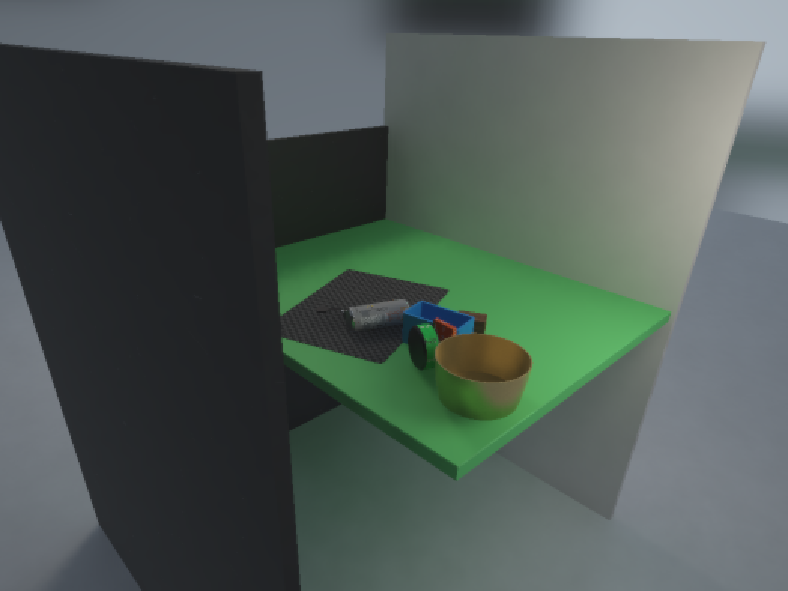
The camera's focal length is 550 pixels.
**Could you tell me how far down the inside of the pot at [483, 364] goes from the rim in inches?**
2.9

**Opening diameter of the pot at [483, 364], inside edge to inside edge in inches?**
6.3

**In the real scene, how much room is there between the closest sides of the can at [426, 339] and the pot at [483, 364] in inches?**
0.3

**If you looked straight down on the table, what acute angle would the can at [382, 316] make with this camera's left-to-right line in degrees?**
25

